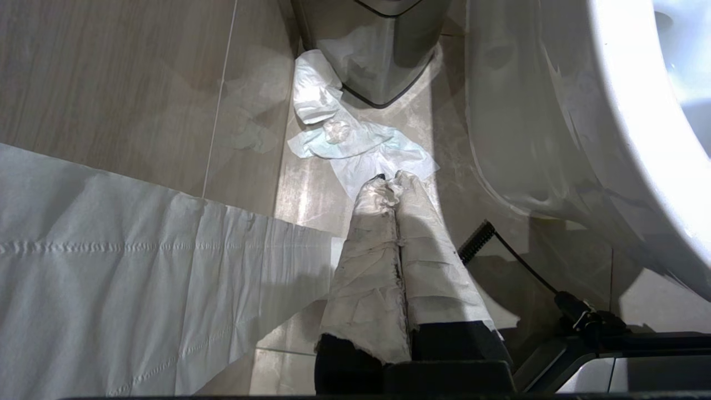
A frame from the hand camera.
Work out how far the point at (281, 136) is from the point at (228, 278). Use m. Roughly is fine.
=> 0.46 m.
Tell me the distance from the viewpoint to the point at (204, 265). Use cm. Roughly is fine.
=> 20 cm.
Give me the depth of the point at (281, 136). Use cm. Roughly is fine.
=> 66 cm.
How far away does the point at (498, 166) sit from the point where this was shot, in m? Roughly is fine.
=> 0.66 m.
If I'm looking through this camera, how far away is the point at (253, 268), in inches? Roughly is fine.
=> 11 in.
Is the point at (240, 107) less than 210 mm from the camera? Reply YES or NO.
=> NO.
